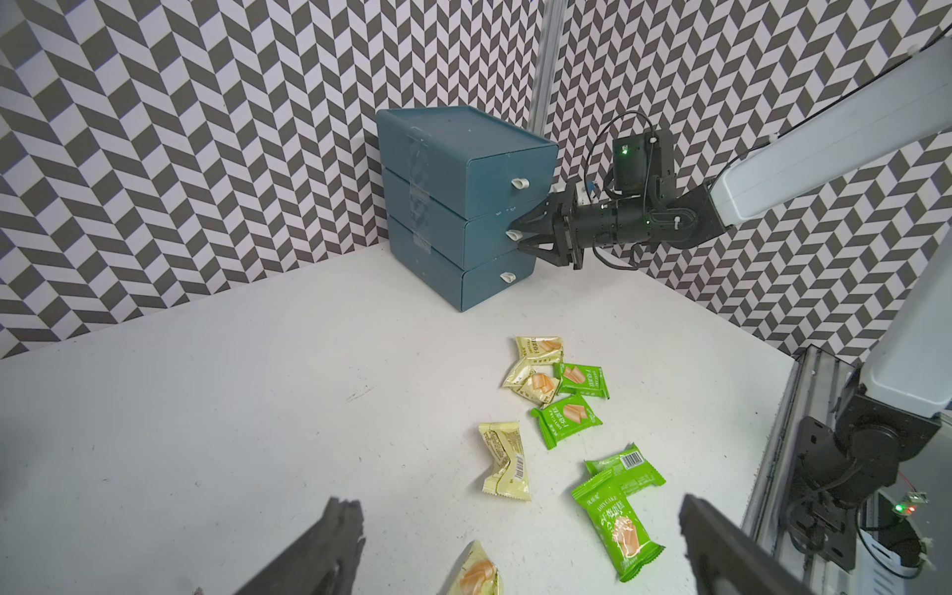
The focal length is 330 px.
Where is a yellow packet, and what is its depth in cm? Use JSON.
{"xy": [540, 348], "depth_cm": 50.1}
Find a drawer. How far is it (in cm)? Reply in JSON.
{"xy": [454, 151], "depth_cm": 42.7}
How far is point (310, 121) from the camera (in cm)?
49.0
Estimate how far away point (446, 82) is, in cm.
62.3
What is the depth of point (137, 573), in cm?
27.1
